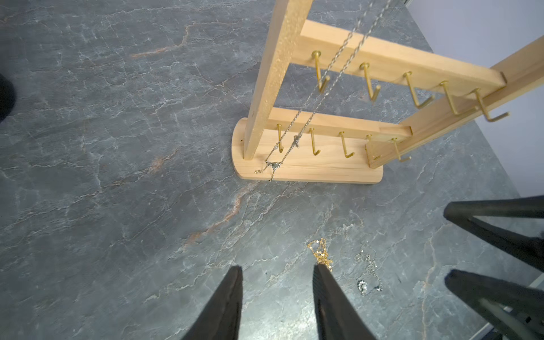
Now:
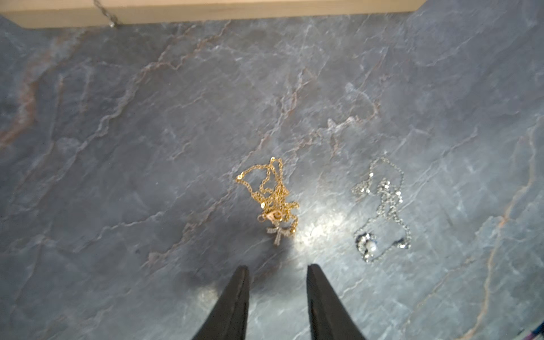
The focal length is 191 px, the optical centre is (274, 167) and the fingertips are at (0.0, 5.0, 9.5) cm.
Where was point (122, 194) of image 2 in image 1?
[262, 245]
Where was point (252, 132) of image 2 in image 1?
[314, 225]
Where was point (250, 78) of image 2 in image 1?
[314, 203]
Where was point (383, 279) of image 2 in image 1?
[371, 307]
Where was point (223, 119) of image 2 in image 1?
[304, 219]
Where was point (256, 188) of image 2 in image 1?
[315, 251]
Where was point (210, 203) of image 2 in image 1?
[296, 255]
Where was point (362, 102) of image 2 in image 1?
[356, 218]
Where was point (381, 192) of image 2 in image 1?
[366, 260]
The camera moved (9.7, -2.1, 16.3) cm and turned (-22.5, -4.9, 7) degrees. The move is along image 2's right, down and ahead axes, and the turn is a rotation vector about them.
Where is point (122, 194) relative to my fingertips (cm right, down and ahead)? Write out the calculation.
In image 1: (262, 245)
Lens distortion: small
Without the rotation = (262, 245) rotated by (22.5, 4.9, -7) degrees = (283, 166)
Disparity in x = 283 - 122 = 161 px
Pixels from centre = 283 - 274 = 9 px
Depth = (focal length × move right - pixels from centre × move ahead) / disparity = (191 × 9.7 - 9 × 16.3) / 161 = (1852.7 - 146.7) / 161 = 1706 / 161 = 10.6 cm
Right of the camera = (x - centre x) × depth / focal length = (122 - 274) × 10.6 / 191 = -8.4 cm
Down from the camera = (y - centre y) × depth / focal length = (194 - 167) × 10.6 / 191 = 1.5 cm
From the fingertips = (right, down, depth) - fingertips = (-8.4, 1.5, 10.6) - (0.0, 5.0, 9.5) = (-8.4, -3.5, 1.1) cm
If I closed now, would that point be between the fingertips? no
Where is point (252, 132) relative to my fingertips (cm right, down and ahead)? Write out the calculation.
In image 1: (314, 225)
Lens distortion: small
Without the rotation = (314, 225) rotated by (22.5, 4.9, -7) degrees = (332, 143)
Disparity in x = 332 - 252 = 80 px
Pixels from centre = 332 - 274 = 58 px
Depth = (focal length × move right - pixels from centre × move ahead) / disparity = (191 × 9.7 - 58 × 16.3) / 80 = (1852.7 - 945.4) / 80 = 907.3 / 80 = 11.3 cm
Right of the camera ≈ -1.3 cm
Down from the camera ≈ -1.9 cm
From the fingertips = (right, down, depth) - fingertips = (-1.3, -1.9, 11.3) - (0.0, 5.0, 9.5) = (-1.3, -6.9, 1.8) cm
If I closed now, would that point be between the fingertips? no
